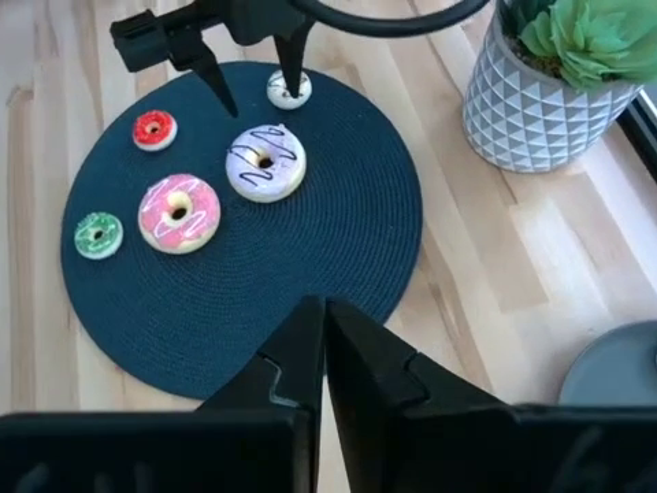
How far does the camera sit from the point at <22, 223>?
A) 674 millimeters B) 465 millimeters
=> B)
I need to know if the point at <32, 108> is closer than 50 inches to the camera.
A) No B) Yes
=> B)
